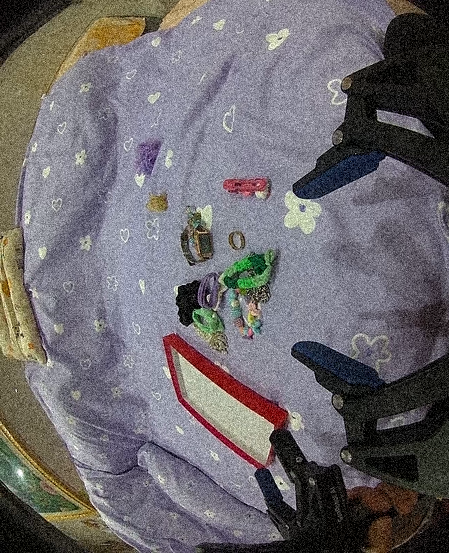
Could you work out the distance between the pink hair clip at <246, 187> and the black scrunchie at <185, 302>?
0.187 m
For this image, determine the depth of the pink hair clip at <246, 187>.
0.216 m
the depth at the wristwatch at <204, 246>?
0.287 m
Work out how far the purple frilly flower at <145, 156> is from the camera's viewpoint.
0.337 m
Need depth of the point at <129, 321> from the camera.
0.525 m
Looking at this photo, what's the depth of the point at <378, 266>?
0.138 m
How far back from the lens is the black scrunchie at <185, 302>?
0.309 m
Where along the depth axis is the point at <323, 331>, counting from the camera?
0.180 m
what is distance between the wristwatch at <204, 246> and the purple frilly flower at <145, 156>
0.232 m
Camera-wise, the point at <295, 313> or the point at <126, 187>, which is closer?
the point at <295, 313>
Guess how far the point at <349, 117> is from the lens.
0.061 m
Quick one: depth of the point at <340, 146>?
0.068 m
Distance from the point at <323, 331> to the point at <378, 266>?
0.078 m
